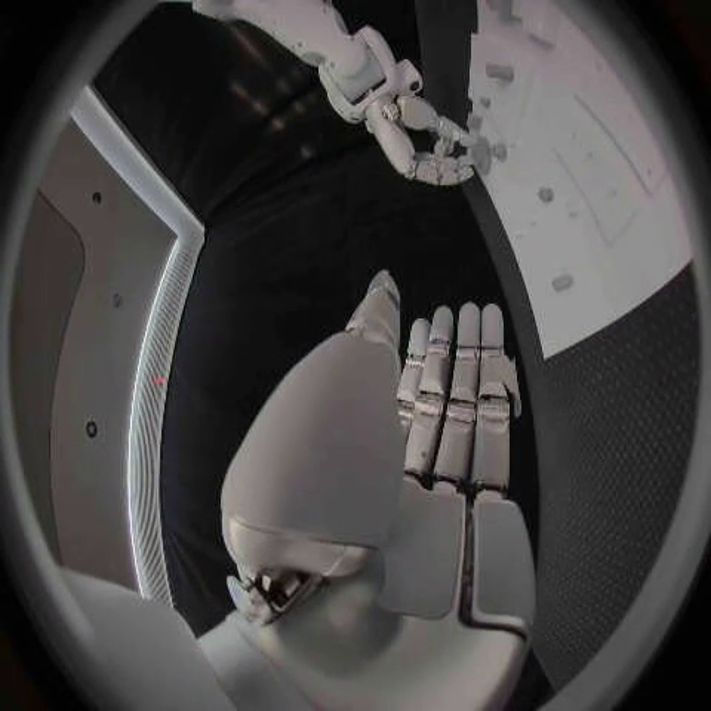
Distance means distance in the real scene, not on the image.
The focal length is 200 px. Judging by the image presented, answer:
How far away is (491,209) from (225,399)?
42.69 inches

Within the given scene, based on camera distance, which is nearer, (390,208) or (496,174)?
(496,174)

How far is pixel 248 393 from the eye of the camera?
79.2 centimetres

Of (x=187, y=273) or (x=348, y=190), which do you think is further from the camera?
(x=187, y=273)

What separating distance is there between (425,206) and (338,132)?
0.685 metres

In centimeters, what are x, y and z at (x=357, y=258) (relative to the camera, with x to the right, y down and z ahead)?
(-0.6, -31.2, 76.9)

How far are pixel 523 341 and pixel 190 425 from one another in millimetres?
1342

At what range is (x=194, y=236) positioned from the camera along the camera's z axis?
1261 mm

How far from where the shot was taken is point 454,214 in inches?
26.83

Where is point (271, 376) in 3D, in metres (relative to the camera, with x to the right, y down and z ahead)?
(-0.352, 0.066, 0.772)

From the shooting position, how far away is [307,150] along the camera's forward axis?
96.3 centimetres

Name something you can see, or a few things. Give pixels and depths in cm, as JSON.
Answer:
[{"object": "bare black counter", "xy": [311, 221], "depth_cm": 91.7}]

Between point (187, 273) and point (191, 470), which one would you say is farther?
point (187, 273)

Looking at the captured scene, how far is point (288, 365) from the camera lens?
758 millimetres

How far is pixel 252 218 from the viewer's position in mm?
1126

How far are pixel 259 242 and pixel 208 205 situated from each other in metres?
0.861

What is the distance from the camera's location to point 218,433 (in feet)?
2.552

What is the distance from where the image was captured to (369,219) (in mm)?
802
